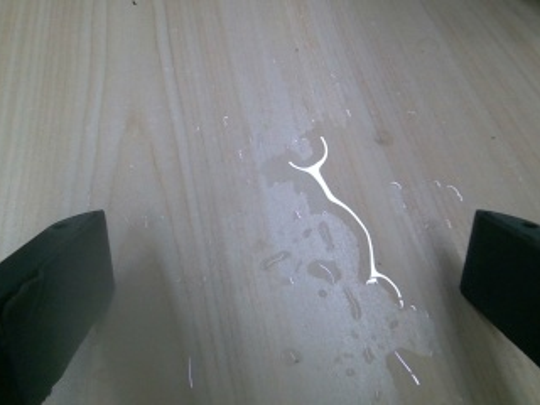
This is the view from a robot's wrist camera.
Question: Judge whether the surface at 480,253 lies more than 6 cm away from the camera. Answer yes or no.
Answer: yes

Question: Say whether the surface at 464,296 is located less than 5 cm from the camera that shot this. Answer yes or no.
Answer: no

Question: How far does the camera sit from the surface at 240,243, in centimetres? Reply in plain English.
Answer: Seen from the camera, the surface at 240,243 lies at a depth of 10.2 cm.

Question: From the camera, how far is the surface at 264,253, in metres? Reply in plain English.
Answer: The camera is separated from the surface at 264,253 by 0.101 m.

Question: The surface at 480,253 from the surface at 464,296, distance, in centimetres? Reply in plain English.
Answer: The surface at 464,296 lies at a distance from the surface at 480,253 of about 2.0 cm.

